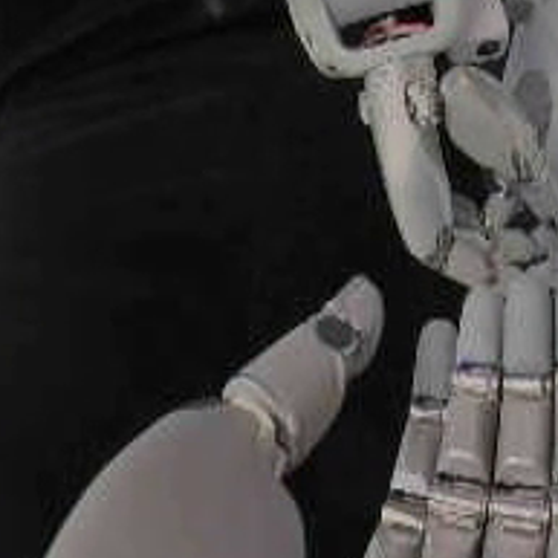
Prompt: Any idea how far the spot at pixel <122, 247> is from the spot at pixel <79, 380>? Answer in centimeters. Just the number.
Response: 25.5

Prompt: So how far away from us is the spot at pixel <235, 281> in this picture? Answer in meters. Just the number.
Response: 0.764

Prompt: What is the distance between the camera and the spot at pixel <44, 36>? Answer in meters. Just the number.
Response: 1.165

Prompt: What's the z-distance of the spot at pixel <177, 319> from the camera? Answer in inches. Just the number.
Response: 29.1

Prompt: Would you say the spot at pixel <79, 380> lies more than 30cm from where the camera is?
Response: Yes

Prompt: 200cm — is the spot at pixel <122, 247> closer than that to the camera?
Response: Yes

